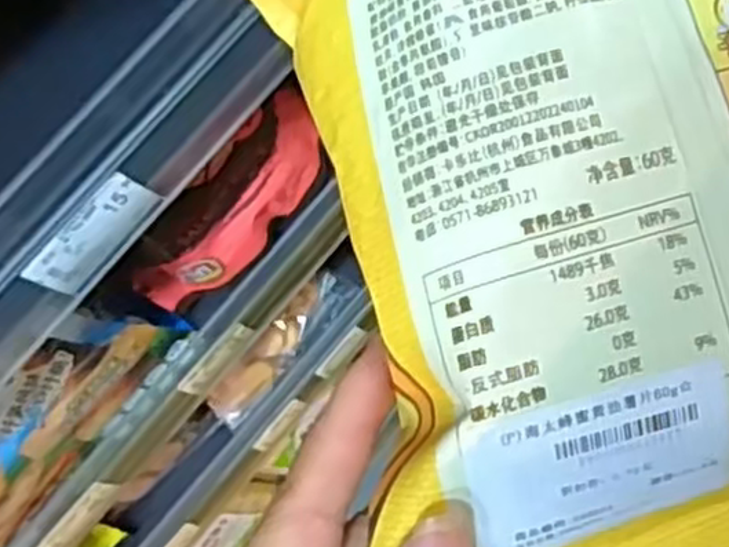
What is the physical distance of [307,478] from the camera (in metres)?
0.20

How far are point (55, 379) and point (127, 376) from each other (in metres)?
0.07

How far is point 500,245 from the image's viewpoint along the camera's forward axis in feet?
0.60

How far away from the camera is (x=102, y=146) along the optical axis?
0.45m

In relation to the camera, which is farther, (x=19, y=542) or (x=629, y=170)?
(x=19, y=542)

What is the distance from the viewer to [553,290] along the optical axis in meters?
0.18

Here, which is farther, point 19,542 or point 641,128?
point 19,542

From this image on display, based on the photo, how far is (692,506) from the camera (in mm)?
207

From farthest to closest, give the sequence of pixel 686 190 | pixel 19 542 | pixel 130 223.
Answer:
pixel 19 542
pixel 130 223
pixel 686 190

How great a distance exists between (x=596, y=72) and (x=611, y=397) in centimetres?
7.1

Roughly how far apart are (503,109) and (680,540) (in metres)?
0.11

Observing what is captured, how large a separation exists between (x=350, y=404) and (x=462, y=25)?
0.295 ft

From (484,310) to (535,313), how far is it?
0.01 meters

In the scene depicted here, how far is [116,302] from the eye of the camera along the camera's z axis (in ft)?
2.24

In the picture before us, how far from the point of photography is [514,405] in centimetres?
18.1

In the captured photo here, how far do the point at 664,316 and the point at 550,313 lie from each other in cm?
2.5

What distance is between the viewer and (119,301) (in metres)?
0.68

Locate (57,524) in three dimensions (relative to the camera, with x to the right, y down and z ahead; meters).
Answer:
(-0.219, 0.185, 0.748)

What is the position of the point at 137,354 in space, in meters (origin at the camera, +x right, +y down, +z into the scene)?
(-0.150, 0.054, 0.669)

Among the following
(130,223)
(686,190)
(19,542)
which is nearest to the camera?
(686,190)

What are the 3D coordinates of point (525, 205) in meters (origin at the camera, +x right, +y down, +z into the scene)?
(0.034, -0.014, 0.182)

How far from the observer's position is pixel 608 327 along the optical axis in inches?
7.07
